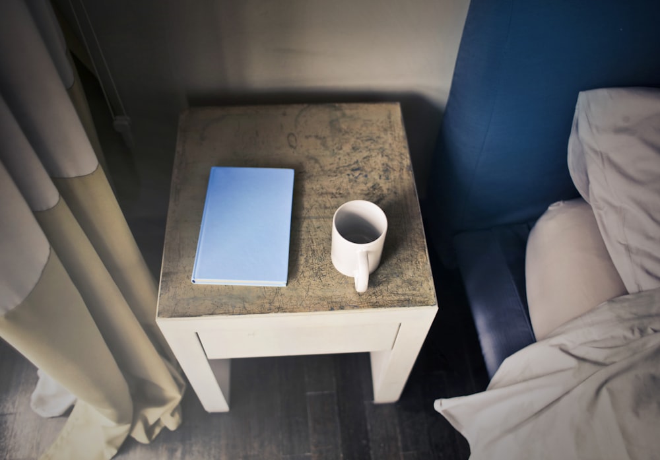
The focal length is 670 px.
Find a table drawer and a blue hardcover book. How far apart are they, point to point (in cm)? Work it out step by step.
Table drawer: at (298, 340), depth ~ 107.7 cm
Blue hardcover book: at (245, 228), depth ~ 104.1 cm
Offset in the image plane ~ 19.8 cm
Depth offset = 107.7 - 104.1 = 3.6 cm
Distance = sqrt(offset in the image plane**2 + depth offset**2) = sqrt(19.8**2 + 3.6**2) = 20.1 cm
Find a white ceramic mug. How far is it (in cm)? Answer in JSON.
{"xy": [358, 240], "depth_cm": 102.7}
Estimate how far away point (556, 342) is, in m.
1.039
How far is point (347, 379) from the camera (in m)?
1.405
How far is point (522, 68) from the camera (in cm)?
105.6
